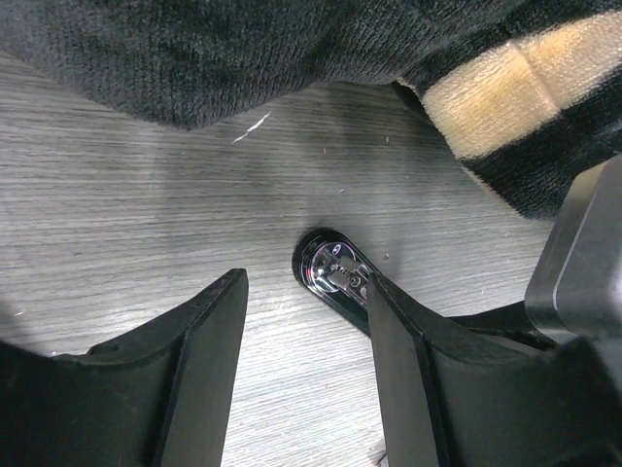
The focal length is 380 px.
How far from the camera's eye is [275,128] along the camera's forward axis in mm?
191

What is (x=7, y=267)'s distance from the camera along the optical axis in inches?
5.88

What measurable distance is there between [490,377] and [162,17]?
9.5cm

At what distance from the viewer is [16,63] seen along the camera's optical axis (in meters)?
0.14

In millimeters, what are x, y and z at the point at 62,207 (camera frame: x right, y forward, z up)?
(-102, 155, 11)

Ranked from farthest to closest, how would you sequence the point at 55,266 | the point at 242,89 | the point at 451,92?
the point at 55,266, the point at 451,92, the point at 242,89

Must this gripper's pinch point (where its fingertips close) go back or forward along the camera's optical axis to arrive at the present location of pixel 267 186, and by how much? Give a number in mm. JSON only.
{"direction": "forward", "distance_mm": 45}

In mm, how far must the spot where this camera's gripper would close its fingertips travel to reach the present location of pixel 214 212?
63

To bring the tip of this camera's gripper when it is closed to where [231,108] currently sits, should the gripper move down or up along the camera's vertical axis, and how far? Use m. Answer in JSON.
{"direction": "up", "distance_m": 0.052}

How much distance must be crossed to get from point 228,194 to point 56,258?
0.08m

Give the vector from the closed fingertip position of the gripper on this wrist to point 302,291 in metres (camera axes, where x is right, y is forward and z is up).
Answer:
(-0.003, 0.066, -0.015)

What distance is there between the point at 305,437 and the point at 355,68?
0.692 feet

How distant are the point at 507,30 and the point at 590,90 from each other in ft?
0.10

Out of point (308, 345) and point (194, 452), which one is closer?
point (194, 452)

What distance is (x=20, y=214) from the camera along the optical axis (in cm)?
14.8

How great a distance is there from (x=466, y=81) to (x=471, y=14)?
28mm

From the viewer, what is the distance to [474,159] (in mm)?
145

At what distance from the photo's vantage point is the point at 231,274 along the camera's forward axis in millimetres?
136

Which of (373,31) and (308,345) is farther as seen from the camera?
(308,345)

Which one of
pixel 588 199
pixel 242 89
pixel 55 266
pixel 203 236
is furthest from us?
pixel 203 236

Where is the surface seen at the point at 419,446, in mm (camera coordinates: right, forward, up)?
(24, 83, -46)

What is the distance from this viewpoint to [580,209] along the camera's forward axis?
0.07m

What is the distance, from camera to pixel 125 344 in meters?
0.07

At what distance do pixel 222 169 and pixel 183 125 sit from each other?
0.259ft

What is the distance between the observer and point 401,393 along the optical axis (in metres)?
0.10

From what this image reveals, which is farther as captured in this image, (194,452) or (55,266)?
(55,266)

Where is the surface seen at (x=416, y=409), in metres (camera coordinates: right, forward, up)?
(0.023, 0.083, -0.038)
